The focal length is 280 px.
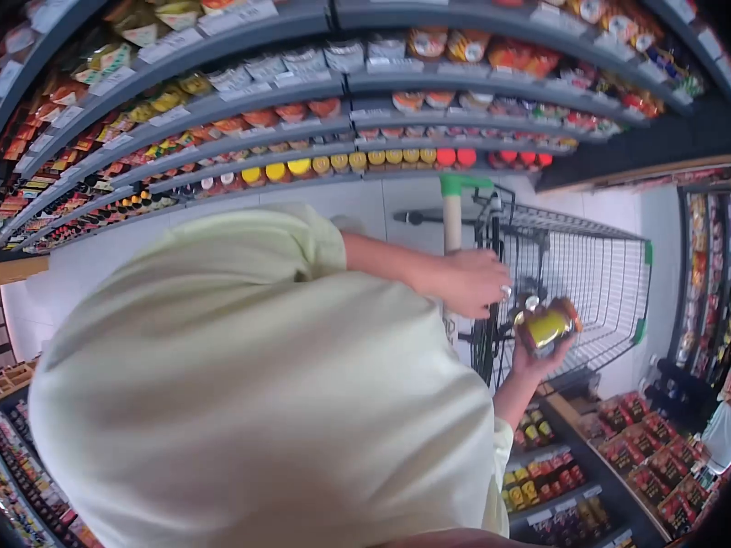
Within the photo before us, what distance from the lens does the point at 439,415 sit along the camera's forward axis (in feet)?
0.602

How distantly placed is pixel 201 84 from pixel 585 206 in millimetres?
1771

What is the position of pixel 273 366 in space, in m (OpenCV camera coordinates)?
(-0.040, 0.040, 0.114)

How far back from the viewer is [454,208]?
384mm

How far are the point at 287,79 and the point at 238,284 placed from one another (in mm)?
444

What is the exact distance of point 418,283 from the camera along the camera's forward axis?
1.126 ft

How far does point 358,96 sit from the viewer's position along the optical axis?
0.613 metres

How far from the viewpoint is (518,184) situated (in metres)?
1.228

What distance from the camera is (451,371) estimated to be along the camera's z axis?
0.226 m

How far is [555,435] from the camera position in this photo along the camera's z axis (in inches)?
37.16

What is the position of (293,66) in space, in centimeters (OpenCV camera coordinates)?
(-11.9, -35.5, 37.5)

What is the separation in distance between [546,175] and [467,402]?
1.381m

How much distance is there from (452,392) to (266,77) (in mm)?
536

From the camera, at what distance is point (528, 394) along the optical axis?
0.383 m

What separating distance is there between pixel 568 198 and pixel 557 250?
2.027ft

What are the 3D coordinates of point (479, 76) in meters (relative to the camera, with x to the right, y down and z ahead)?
(0.226, -0.380, 0.414)

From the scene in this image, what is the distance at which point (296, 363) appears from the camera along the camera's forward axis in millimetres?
125
